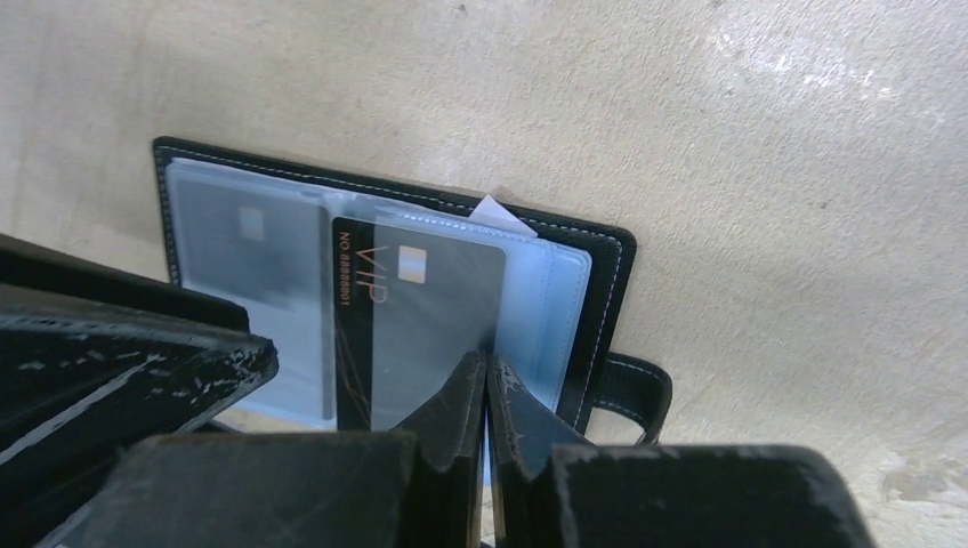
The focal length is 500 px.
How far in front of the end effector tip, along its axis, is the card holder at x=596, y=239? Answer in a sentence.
Along the tool axis, the card holder at x=596, y=239 sits beyond the tool tip by 20 mm.

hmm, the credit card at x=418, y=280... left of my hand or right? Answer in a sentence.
In this image, the credit card at x=418, y=280 sits on the gripper's left.

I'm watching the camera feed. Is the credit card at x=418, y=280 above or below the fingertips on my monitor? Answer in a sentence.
In the image, the credit card at x=418, y=280 is above the fingertips.

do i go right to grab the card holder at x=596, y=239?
yes

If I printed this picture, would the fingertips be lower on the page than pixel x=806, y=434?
No.

